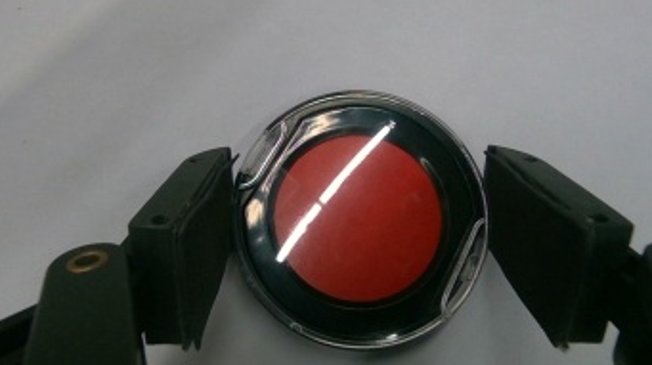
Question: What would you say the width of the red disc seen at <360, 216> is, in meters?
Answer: My estimate is 0.034 m.

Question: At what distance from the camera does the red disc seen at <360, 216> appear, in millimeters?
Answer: Its depth is about 87 mm.

